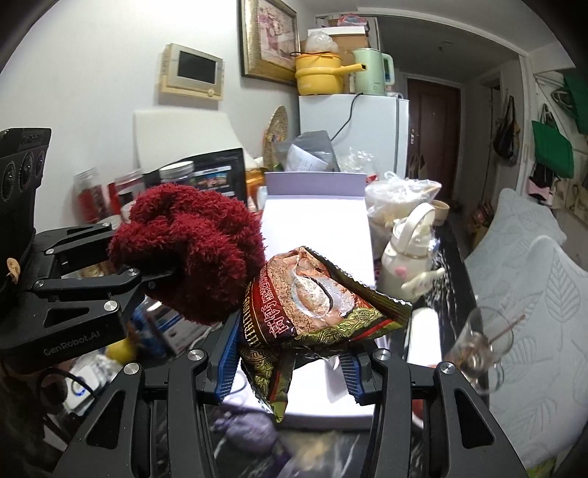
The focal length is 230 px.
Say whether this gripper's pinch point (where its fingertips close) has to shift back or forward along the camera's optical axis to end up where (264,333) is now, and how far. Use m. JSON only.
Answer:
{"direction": "back", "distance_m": 0.047}

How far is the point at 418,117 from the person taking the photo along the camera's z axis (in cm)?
268.7

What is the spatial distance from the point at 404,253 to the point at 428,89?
373.5cm

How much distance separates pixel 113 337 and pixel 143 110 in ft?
1.808

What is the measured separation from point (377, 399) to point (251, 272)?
8.7cm

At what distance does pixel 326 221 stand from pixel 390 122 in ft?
2.291

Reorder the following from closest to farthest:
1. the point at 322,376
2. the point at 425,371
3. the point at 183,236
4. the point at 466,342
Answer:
1. the point at 425,371
2. the point at 183,236
3. the point at 466,342
4. the point at 322,376

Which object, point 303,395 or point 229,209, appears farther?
point 303,395

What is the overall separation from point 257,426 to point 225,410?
48 millimetres

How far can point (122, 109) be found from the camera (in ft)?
1.075

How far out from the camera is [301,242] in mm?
430

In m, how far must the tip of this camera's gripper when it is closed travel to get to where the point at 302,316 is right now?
0.051

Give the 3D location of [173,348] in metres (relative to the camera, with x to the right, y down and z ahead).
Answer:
(-0.193, 0.161, 0.316)

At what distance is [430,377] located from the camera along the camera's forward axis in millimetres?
62

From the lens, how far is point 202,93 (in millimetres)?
495

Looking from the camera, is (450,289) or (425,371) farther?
(450,289)

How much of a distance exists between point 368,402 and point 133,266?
5.07 inches

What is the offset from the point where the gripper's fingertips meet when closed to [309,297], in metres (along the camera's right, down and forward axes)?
(0.007, -0.019, -0.044)

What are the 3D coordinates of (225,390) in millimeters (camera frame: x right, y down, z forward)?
(-24, 52, 70)

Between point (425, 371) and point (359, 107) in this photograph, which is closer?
point (425, 371)

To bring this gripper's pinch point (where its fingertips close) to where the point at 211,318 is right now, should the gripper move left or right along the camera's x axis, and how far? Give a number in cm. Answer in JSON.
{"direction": "left", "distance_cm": 4.4}

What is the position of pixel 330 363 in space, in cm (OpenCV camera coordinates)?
(6.2, 16.9, 30.7)

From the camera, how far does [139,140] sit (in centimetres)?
39.3

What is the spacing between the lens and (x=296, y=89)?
1000 millimetres

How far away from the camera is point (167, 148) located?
1.515 ft

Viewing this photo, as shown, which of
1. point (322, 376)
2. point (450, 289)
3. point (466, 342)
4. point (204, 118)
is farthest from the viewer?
point (204, 118)

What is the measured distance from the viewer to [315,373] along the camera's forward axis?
295 mm
